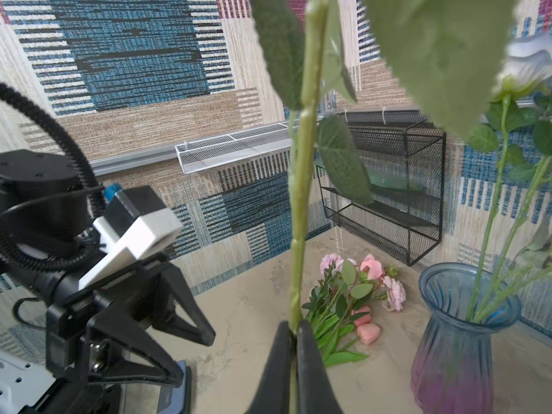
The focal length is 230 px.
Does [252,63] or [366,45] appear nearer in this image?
[366,45]

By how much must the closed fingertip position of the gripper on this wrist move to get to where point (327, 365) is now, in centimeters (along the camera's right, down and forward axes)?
(9.5, 24.0, 35.6)

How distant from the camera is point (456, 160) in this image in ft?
1.57

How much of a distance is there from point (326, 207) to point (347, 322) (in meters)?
0.45

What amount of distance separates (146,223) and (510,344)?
0.62m

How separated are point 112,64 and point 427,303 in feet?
2.43

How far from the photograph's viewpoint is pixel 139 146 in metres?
0.62

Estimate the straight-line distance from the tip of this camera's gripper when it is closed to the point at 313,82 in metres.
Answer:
0.09

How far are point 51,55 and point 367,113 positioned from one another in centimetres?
71.6

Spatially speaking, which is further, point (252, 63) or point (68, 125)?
point (252, 63)

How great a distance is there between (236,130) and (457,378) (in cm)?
69.3

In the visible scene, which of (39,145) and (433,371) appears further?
(39,145)

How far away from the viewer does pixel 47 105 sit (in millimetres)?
529

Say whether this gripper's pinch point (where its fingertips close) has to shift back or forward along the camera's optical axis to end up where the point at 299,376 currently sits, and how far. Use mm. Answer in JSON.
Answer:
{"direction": "back", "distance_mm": 27}

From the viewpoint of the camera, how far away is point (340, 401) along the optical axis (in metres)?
0.40

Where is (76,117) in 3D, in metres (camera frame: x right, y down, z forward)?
(-0.441, -0.185, 0.553)

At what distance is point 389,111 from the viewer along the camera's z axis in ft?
1.83

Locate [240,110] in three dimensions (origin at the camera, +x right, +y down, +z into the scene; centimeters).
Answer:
(-10.1, -26.4, 68.9)

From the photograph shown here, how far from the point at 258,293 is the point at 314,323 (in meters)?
0.21

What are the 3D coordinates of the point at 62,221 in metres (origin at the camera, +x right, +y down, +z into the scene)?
(-0.199, 0.013, 0.235)

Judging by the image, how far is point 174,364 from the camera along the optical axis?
0.708 ft

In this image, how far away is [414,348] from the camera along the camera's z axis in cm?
44.1

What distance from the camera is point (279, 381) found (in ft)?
0.21

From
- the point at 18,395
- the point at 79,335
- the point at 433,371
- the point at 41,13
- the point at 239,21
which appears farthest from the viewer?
the point at 239,21

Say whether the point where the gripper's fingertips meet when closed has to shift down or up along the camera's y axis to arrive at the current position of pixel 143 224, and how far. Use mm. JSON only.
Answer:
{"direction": "up", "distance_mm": 37}

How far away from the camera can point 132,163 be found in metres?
0.60

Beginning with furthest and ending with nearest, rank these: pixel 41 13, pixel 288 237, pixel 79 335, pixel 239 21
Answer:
pixel 288 237 → pixel 239 21 → pixel 41 13 → pixel 79 335
